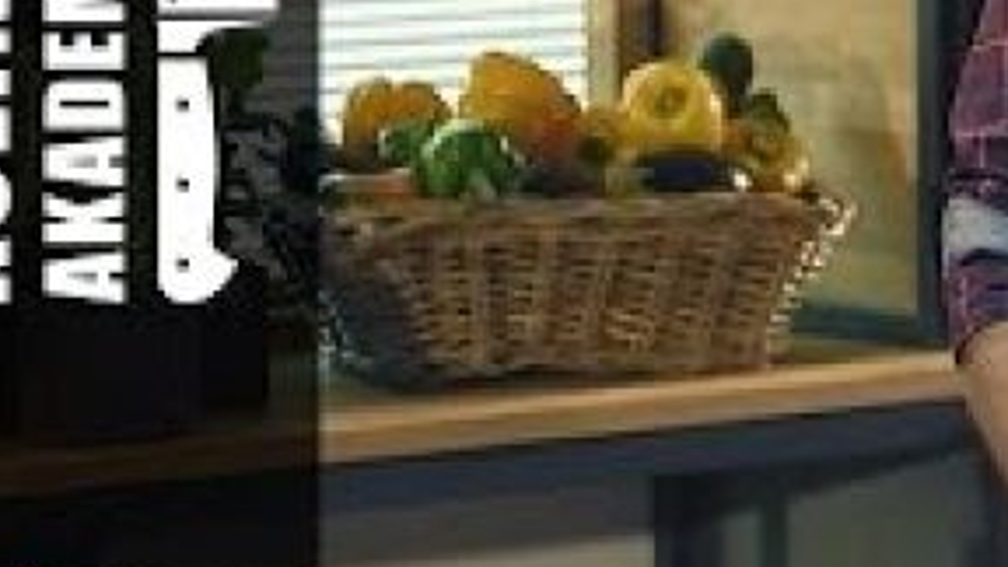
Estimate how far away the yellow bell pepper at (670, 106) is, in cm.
511.7
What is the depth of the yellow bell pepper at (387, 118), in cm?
507.0
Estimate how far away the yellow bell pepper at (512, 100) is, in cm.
504.7
